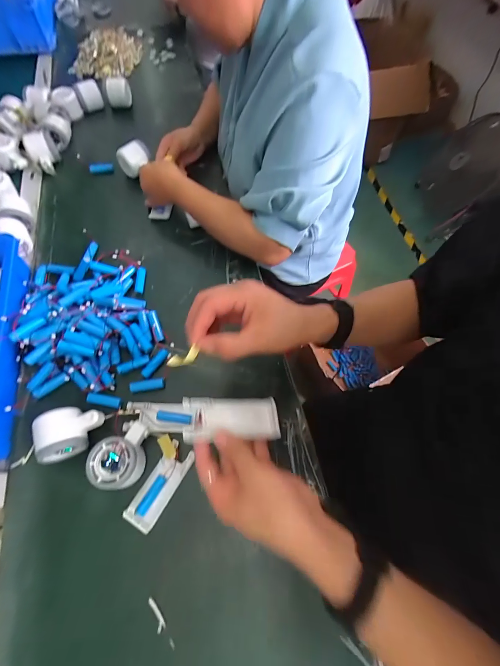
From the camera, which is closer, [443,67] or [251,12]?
[251,12]

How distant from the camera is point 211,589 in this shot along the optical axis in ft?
1.224

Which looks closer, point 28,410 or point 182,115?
point 28,410

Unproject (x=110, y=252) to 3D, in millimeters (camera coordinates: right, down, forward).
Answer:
(-274, -158, 587)

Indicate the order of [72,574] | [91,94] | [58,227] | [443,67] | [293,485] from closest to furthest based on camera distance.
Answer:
[293,485], [72,574], [58,227], [91,94], [443,67]

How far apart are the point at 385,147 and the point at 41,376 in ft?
7.213

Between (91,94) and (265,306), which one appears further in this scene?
(91,94)

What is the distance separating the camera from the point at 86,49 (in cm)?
94.5

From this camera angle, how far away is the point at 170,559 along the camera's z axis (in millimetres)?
387

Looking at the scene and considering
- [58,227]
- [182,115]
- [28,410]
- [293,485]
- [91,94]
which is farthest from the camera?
[182,115]

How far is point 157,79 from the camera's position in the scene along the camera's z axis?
101.1cm

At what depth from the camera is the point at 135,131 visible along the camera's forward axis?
0.874 metres

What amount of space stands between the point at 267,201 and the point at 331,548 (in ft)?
1.430

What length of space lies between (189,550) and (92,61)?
1297 mm

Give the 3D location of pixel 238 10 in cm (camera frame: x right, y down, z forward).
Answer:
(-1.7, -48.2, 44.7)

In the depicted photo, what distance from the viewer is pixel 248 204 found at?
1.553 ft

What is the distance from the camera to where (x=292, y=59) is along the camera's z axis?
39.8 cm

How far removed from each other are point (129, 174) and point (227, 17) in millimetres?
337

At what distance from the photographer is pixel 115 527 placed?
0.395 metres

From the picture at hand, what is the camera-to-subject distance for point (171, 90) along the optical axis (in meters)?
1.050

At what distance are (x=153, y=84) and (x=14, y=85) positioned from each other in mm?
493

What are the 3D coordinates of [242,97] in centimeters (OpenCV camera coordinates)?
(-1.4, -42.8, 54.2)

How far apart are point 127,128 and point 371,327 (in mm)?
895
